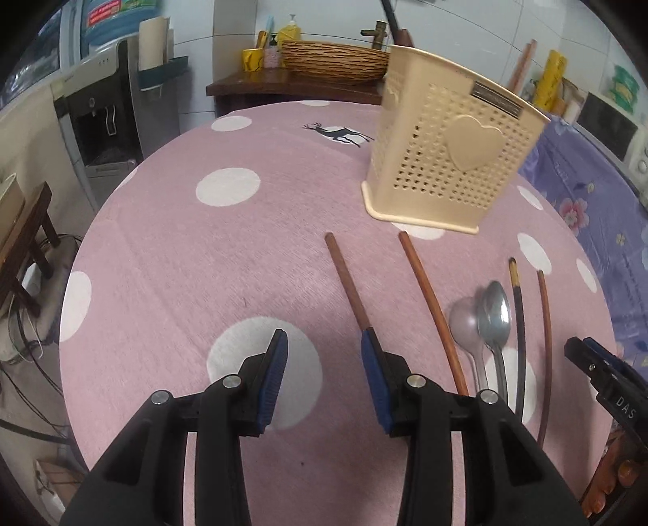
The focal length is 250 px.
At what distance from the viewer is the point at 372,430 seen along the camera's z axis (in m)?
0.120

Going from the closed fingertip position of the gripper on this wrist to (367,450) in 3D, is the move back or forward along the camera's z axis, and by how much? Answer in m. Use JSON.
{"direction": "back", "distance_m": 0.019}

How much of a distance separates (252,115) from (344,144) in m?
0.187

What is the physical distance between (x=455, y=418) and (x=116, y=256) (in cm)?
25.7

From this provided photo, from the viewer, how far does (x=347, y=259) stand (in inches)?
7.53

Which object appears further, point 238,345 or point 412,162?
point 412,162

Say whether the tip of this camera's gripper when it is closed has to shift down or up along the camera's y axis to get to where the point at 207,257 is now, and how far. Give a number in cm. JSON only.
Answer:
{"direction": "up", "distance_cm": 4.6}

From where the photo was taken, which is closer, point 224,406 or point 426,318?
point 224,406

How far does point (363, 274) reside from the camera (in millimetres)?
185

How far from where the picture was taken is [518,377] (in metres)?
0.141

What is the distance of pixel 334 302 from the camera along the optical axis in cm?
16.8

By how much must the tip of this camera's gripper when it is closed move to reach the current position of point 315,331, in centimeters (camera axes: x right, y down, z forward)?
(-0.6, 0.3, 2.3)

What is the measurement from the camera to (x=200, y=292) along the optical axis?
0.521ft

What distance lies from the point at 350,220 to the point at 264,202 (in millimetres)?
81

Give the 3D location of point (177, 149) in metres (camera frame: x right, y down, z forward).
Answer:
(-0.210, -0.175, 0.278)

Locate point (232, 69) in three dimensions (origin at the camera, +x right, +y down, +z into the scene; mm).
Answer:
(-352, -771, 662)

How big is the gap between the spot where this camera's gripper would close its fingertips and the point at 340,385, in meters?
0.034

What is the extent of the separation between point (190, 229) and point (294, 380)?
152 millimetres

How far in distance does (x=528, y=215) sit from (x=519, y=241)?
0.110 metres

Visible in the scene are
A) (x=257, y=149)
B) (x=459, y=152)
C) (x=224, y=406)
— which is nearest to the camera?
(x=224, y=406)

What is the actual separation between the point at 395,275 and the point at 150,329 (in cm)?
18.5

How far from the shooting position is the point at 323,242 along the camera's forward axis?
0.653 feet

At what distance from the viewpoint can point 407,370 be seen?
85mm

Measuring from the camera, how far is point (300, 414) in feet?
0.400

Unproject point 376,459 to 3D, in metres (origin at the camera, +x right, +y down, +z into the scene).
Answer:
(0.029, 0.106, 0.109)

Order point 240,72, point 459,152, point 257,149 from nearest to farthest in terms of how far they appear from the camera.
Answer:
point 459,152 < point 257,149 < point 240,72

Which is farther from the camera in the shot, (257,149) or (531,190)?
(531,190)
